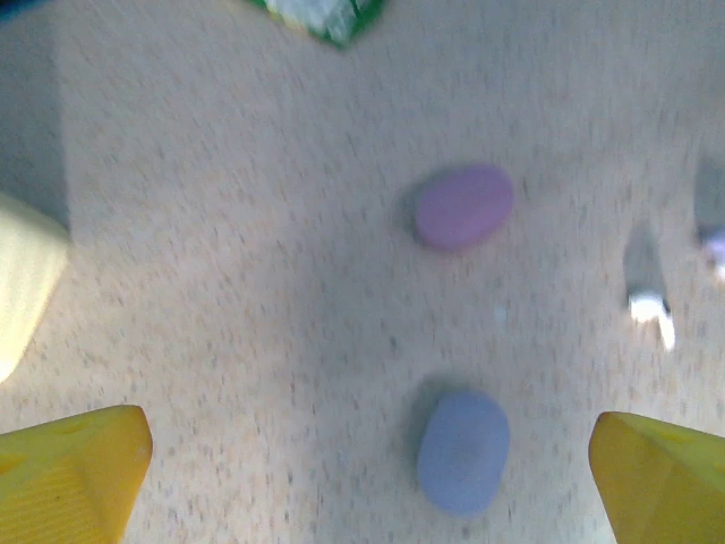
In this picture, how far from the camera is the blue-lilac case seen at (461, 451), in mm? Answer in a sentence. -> From where the picture was taken, the blue-lilac case seen at (461, 451) is about 219 mm away.
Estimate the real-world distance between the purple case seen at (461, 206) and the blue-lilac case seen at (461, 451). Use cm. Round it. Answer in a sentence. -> Going straight from the purple case seen at (461, 206) to the blue-lilac case seen at (461, 451) covers 13 cm.
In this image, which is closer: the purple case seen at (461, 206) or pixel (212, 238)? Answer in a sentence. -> When the purple case seen at (461, 206) and pixel (212, 238) are compared by distance to the camera, the closer is the purple case seen at (461, 206).
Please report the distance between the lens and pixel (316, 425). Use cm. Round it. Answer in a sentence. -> From the lens, pixel (316, 425) is about 25 cm away.
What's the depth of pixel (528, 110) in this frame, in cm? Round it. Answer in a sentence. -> Measured from the camera, pixel (528, 110) is 29 cm away.
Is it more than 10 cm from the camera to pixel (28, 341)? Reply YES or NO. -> YES
